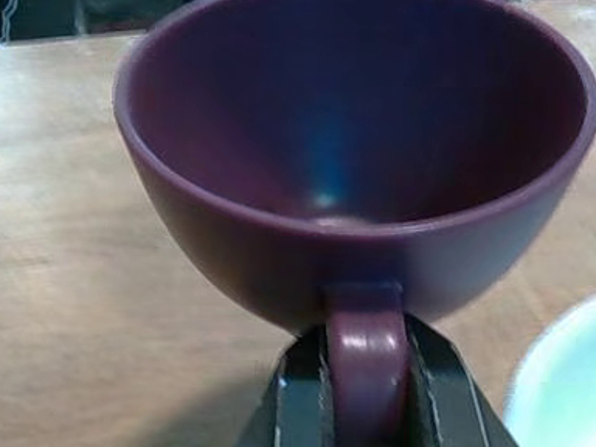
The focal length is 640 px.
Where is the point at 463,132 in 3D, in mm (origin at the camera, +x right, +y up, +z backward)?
(41, 22, -155)

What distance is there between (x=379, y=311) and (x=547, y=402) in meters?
0.08

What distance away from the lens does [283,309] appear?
0.11 m

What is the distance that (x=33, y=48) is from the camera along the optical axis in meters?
0.42

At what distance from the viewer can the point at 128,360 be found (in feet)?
0.68

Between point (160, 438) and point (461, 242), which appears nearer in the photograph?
point (461, 242)

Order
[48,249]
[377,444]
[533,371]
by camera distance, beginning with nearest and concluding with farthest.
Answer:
[377,444], [533,371], [48,249]

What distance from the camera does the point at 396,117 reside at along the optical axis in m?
0.17

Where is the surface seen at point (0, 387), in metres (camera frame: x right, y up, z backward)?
(-0.094, -0.052, -0.198)

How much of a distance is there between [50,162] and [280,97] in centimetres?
18.1

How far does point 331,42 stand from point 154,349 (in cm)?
11.4

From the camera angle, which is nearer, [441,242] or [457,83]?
[441,242]

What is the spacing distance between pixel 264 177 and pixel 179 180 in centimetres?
7.5

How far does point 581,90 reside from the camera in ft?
0.37

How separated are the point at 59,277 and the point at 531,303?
0.17 m

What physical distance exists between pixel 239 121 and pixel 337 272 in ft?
0.24

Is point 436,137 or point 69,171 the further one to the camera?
point 69,171

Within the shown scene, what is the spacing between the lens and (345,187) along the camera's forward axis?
0.588 feet

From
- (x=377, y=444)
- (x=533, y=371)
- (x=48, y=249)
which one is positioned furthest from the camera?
(x=48, y=249)

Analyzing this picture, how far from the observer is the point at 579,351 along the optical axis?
152 millimetres

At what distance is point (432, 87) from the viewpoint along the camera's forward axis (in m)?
0.16

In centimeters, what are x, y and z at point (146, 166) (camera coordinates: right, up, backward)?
(-2.5, 0.9, -10.5)

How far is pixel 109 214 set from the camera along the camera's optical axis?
10.67 inches
